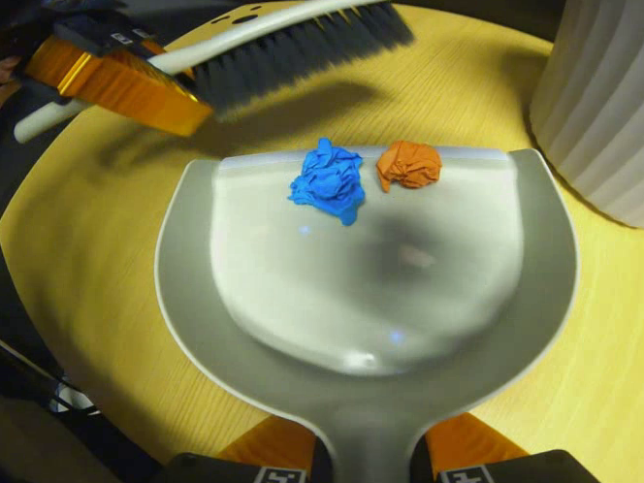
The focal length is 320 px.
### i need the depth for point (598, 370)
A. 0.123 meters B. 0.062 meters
A

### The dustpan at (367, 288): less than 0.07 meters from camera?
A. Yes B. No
B

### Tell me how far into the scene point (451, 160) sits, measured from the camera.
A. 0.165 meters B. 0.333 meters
A

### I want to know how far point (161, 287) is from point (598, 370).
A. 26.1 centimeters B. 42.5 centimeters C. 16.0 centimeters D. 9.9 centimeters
A

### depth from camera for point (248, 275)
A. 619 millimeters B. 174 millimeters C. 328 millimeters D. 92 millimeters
B

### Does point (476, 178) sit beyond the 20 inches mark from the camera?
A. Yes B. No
B

